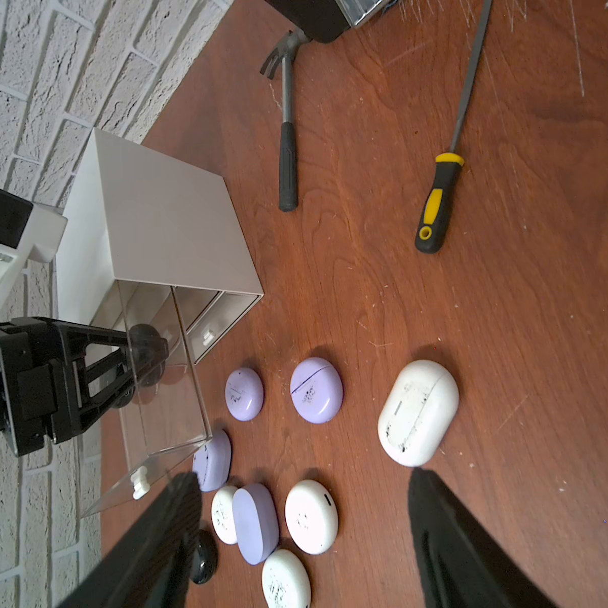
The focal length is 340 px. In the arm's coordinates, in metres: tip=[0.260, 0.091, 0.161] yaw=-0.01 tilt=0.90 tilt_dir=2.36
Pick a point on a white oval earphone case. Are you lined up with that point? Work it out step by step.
White oval earphone case: at (417, 412)
Going straight down, the gripper lands at: (478, 410)
Gap right in the image ≈ -0.028 m
Gap up in the image ≈ -0.002 m
Image right, in the arm's axes = (cos(yaw), sin(yaw)) = (cos(-0.01), sin(-0.01)) = (1.000, -0.010)
Image up, in the arm's axes = (-sin(yaw), cos(yaw)) = (0.010, 1.000)
Move = gap right × image right + gap up × image up = -0.028 × (1.000, -0.010) + (-0.002) × (0.010, 1.000) = (-0.028, -0.002) m
Goal = tip + move = (0.260, 0.091) + (-0.028, -0.002) = (0.232, 0.089) m
Distance to move = √((-0.028)² + (-0.002)²) = 0.028 m
Lined up (within 0.02 m)? 0.028 ≥ 0.02, so no
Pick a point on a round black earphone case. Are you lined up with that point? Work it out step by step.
Round black earphone case: at (150, 337)
Going straight down, the gripper lands at: (478, 410)
Gap right in the image ≈ -0.206 m
Gap up in the image ≈ 0.040 m
Image right, in the arm's axes = (cos(yaw), sin(yaw)) = (cos(-0.01), sin(-0.01)) = (1.000, -0.010)
Image up, in the arm's axes = (-sin(yaw), cos(yaw)) = (0.010, 1.000)
Move = gap right × image right + gap up × image up = -0.206 × (1.000, -0.010) + 0.040 × (0.010, 1.000) = (-0.206, 0.042) m
Goal = tip + move = (0.260, 0.091) + (-0.206, 0.042) = (0.054, 0.133) m
Distance to move = √((-0.206)² + 0.042²) = 0.210 m
Lined up (within 0.02 m)? 0.210 ≥ 0.02, so no
